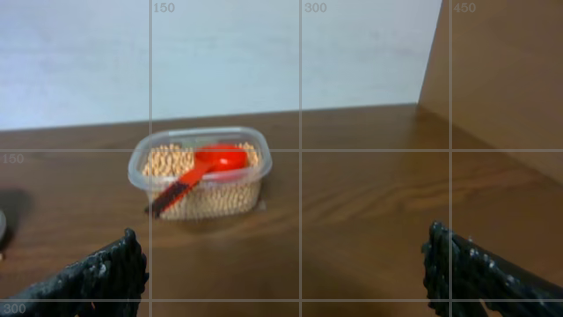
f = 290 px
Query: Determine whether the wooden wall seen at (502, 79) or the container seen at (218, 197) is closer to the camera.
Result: the container
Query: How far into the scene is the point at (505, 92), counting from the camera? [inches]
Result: approx. 19.9 in
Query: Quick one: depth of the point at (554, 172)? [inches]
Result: approx. 17.4 in
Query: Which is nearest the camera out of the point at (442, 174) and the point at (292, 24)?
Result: the point at (442, 174)
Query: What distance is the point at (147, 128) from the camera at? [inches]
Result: approx. 21.8 in
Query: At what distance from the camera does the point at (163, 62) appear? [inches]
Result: approx. 20.8 in
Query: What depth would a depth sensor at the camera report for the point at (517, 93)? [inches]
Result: approx. 19.2 in
